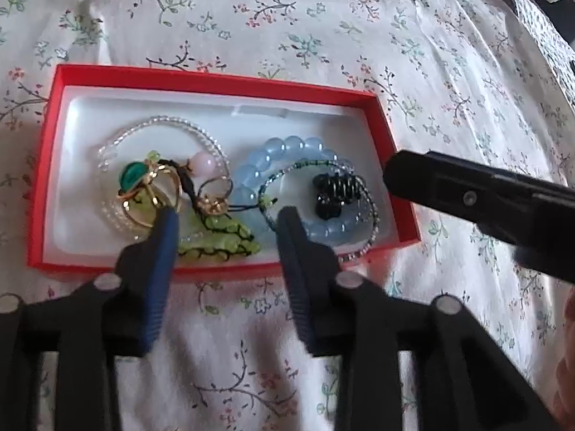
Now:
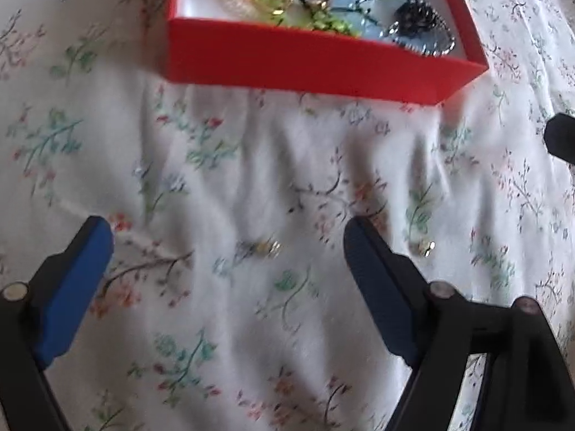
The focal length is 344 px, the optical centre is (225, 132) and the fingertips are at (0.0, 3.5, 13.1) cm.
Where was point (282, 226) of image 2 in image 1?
[186, 420]
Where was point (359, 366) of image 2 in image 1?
out of view
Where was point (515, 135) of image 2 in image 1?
[454, 269]
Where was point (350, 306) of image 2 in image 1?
out of view
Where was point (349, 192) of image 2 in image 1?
[255, 383]
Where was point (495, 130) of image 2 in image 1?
[430, 272]
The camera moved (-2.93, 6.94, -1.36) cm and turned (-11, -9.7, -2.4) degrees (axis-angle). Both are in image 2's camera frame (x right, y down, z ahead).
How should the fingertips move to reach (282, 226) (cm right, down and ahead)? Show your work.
Same point in image 1: (186, 420)
Lens distortion: too large to triangulate
Depth ≈ 16.5 cm
Right of the camera ≈ 2.8 cm
Down from the camera ≈ 4.7 cm
Offset = (right, down, depth) - fingertips = (2.8, 4.7, 16.5) - (0.0, 3.5, 13.1) = (2.8, 1.2, 3.4) cm
Between the fingers? no
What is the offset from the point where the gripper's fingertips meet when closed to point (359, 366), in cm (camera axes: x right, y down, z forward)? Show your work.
Same point in image 1: out of view, so can't triangulate
Depth ≈ 13.6 cm
Right of the camera ≈ 6.8 cm
Down from the camera ≈ 12.0 cm
Offset = (right, down, depth) - fingertips = (6.8, 12.0, 13.6) - (0.0, 3.5, 13.1) = (6.8, 8.5, 0.5) cm
Between the fingers? no
